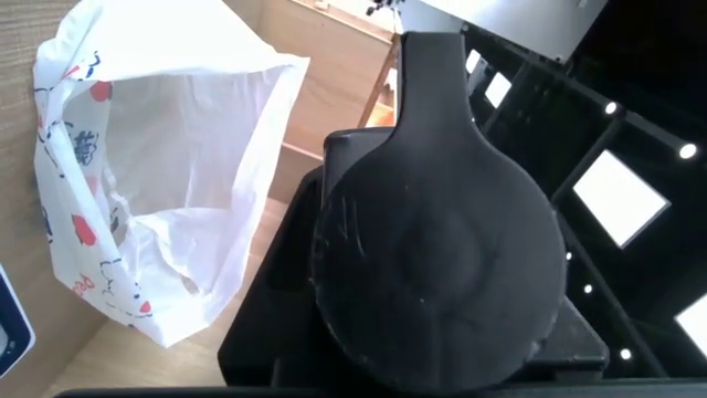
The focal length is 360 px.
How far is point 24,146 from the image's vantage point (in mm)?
265

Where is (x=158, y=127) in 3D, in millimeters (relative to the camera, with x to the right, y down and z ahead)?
(-231, -84, 425)

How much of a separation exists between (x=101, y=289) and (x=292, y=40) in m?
0.551

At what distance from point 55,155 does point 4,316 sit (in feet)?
0.345

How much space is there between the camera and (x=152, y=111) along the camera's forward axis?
405 mm

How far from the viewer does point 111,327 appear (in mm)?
495

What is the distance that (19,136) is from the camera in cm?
25.7

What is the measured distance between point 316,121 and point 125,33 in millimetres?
520

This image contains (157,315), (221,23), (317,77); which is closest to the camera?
(221,23)

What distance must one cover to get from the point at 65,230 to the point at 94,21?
0.533 ft

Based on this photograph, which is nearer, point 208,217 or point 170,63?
point 170,63

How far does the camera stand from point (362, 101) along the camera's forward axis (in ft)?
2.428

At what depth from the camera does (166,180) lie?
17.91 inches

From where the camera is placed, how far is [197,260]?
1.402 ft

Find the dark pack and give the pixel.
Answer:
[432,254]

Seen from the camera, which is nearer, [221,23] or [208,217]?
[221,23]

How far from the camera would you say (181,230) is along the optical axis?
43.3 cm

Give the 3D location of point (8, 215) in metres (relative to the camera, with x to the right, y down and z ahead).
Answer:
(-0.267, 0.013, 0.275)
